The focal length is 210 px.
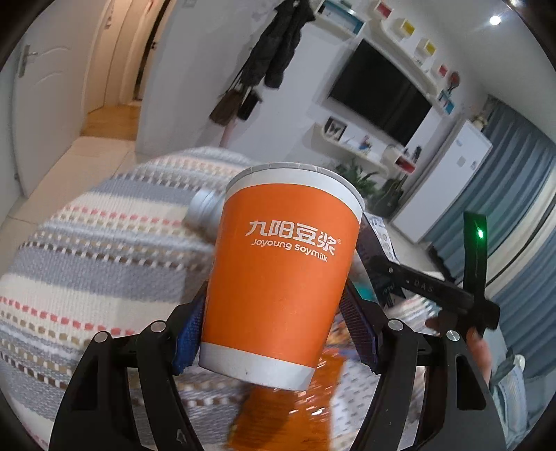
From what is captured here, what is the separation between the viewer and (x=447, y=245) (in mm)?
2111

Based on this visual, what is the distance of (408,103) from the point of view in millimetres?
1488

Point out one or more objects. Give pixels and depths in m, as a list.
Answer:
- orange paper cup (281,274): 0.083 m

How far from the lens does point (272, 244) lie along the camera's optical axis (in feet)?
0.28

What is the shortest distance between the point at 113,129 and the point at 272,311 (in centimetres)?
246.0

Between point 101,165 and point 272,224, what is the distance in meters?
1.79

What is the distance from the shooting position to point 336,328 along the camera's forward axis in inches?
7.70

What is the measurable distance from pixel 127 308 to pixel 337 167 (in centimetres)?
205.3

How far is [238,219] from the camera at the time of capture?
97 mm

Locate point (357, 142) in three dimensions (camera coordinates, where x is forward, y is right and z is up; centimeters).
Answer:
(182.0, 76.1, 82.9)

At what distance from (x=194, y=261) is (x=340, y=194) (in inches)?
6.39

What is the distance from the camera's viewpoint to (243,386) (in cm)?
14.0

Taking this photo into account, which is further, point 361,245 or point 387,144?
point 387,144

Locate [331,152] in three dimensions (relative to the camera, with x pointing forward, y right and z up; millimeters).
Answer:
(1858, 504, 720)

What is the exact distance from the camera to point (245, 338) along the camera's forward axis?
75mm

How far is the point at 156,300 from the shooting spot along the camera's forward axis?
0.516ft

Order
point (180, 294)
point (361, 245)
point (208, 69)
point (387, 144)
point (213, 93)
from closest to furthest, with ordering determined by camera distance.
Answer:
point (180, 294) < point (361, 245) < point (208, 69) < point (213, 93) < point (387, 144)

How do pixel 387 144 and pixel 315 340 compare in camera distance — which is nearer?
pixel 315 340
